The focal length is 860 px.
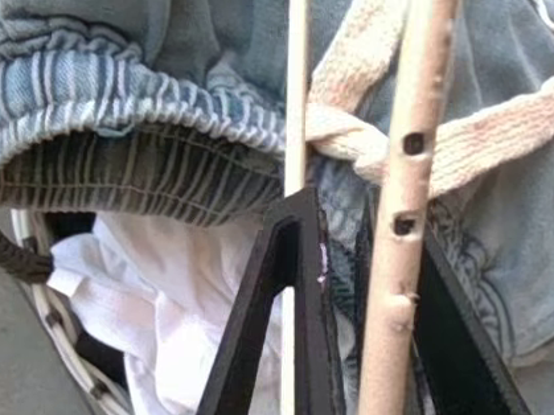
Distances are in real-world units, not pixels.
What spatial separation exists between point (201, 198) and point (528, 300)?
15.7cm

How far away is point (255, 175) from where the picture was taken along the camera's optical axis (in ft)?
1.194

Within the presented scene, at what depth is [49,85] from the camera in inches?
12.01

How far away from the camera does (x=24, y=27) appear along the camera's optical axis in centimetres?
30.9

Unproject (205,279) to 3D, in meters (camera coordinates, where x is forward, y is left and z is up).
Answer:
(0.410, 0.034, -0.035)

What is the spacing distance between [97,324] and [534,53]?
9.69 inches

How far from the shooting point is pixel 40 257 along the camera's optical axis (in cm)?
42.5

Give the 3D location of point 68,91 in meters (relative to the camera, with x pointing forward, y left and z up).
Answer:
(0.304, 0.074, 0.040)

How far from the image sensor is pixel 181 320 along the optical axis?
0.416 metres

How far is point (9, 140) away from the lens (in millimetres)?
308

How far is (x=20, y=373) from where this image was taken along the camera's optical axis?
28.96 inches

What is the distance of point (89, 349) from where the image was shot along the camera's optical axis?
427mm

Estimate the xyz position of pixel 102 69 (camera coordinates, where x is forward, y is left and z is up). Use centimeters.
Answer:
(31.3, 6.3, 5.0)

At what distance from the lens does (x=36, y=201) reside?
353mm

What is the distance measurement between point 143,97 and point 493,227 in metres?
0.170
